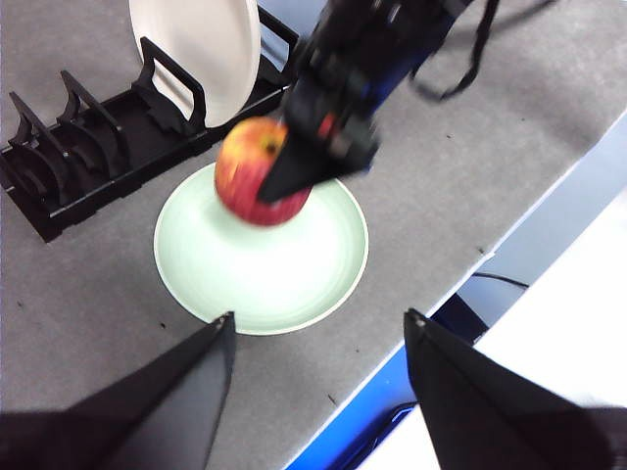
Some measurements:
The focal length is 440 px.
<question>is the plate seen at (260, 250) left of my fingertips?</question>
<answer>Yes.</answer>
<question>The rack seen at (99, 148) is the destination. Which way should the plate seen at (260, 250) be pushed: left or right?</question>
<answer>Left.</answer>
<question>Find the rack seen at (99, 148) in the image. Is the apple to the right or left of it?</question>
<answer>Right.</answer>
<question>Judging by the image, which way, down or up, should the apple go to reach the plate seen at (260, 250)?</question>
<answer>Down.</answer>
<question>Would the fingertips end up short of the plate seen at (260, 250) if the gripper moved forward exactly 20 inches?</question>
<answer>No.</answer>
